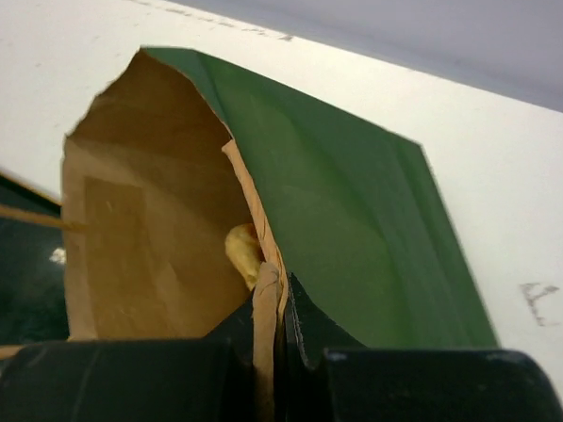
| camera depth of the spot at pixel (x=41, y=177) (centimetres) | 40.9 |
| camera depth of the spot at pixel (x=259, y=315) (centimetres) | 9.5 |
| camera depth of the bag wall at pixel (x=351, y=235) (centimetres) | 19.6 |
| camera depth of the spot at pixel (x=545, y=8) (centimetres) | 40.1 |
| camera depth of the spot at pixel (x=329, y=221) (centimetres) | 18.6 |
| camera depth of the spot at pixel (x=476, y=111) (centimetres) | 46.8 |
